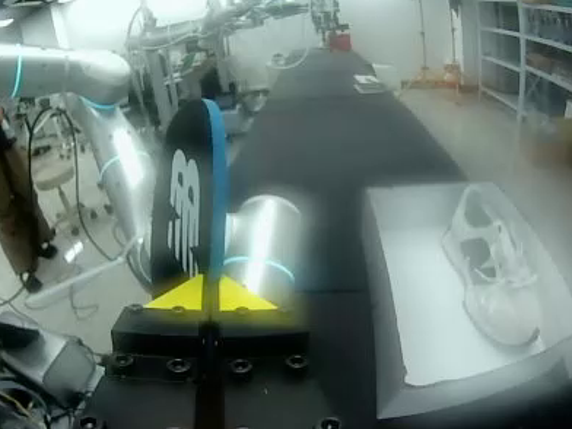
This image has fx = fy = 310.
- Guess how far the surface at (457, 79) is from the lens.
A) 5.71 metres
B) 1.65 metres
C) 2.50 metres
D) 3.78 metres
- D)
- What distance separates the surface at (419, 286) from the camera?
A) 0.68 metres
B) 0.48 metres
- B)
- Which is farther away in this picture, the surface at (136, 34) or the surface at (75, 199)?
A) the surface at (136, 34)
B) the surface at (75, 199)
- B)
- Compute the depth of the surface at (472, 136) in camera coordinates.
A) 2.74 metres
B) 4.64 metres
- A)
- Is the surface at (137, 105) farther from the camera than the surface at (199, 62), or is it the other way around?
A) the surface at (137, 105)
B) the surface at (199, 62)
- B)
